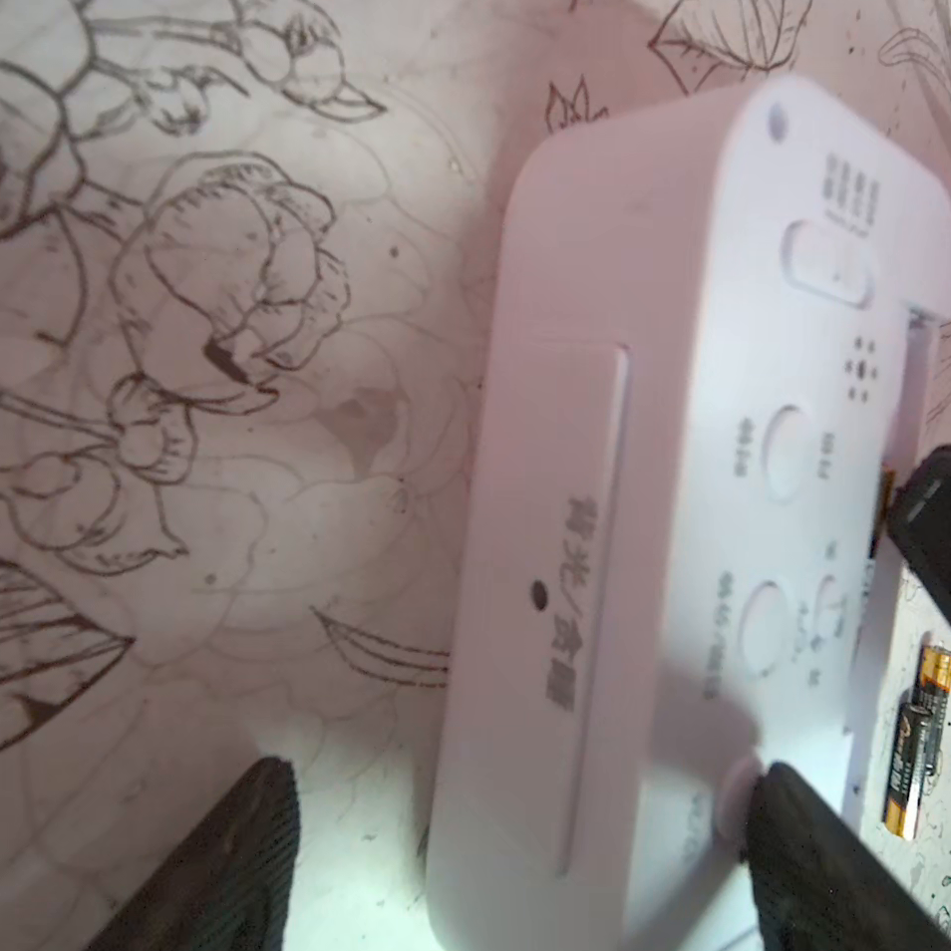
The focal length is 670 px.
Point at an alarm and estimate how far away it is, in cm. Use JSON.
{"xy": [687, 507], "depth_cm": 7.8}
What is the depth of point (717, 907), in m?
0.090
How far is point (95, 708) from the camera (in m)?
0.085
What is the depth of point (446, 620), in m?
0.116
